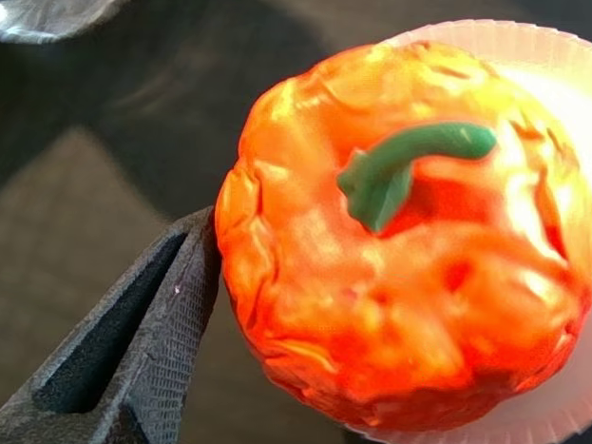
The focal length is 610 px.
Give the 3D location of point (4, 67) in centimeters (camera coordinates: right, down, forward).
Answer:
(-9.6, -5.1, 22.9)

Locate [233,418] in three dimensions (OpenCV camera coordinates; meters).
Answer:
(-0.016, 0.051, 0.163)

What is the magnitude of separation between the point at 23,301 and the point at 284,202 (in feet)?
0.441

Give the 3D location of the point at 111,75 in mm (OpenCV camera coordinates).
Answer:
(-57, -46, 211)

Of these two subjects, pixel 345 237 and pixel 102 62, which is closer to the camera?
pixel 345 237

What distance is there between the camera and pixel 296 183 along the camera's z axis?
9.3 centimetres

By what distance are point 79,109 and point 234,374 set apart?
10.2 centimetres

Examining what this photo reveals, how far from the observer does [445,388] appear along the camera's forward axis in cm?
8.7

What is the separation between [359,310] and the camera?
91mm

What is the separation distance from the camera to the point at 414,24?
175 mm

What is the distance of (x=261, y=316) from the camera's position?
98 mm

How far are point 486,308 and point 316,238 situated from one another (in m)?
0.027

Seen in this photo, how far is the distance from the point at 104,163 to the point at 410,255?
0.137 m

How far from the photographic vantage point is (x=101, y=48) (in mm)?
216

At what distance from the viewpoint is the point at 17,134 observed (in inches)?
8.61

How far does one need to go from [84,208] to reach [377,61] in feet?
0.430

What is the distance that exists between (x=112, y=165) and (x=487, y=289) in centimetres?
14.4

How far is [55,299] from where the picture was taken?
0.195 m

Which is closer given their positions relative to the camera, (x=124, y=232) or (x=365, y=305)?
(x=365, y=305)

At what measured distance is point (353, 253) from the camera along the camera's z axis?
92 mm

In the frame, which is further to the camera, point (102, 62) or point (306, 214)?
point (102, 62)
